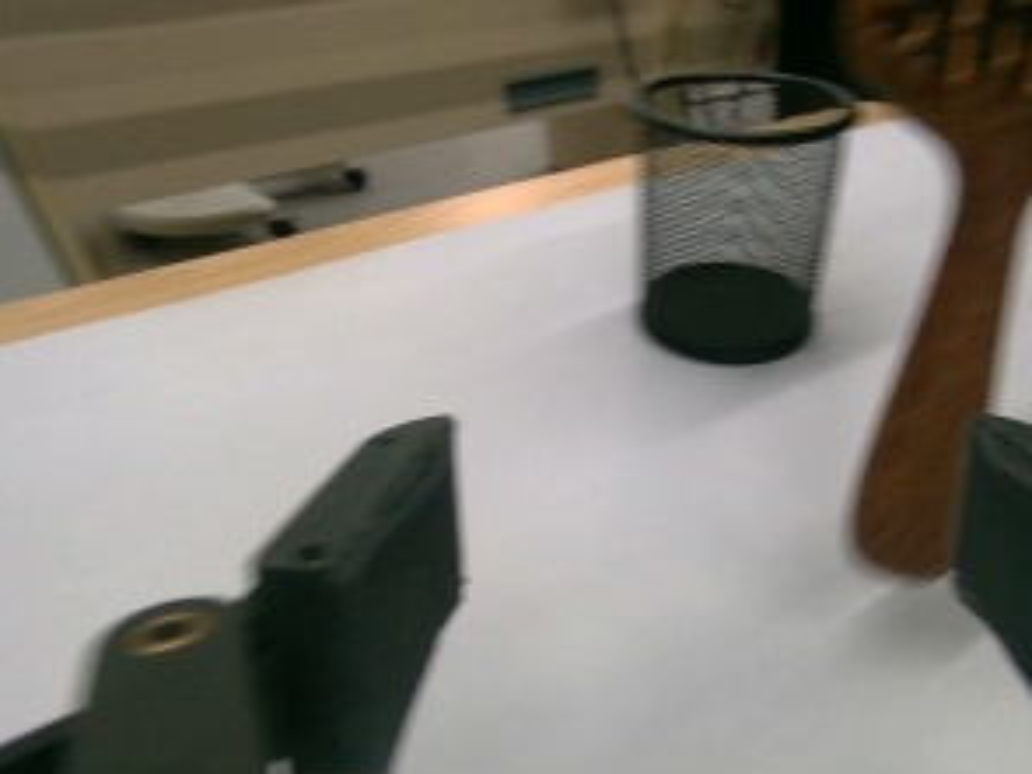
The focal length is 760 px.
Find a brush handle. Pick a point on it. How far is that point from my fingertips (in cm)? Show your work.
Where the fingertips would meet: pixel (692, 470), depth ~ 11.4 cm
Brush handle: pixel (911, 478), depth ~ 19.0 cm
Ahead = object depth - fingertip depth = 19.0 - 11.4 = 7.6 cm
Right of the fingertips ~ 6.1 cm
Down from the fingertips ~ 0.7 cm
Straight-line distance = sqrt(ahead**2 + right**2 + down**2) = sqrt(7.6**2 + 6.1**2 + 0.7**2) = 9.8 cm
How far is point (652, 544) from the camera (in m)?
0.245
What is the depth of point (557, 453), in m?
0.281
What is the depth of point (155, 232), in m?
1.698
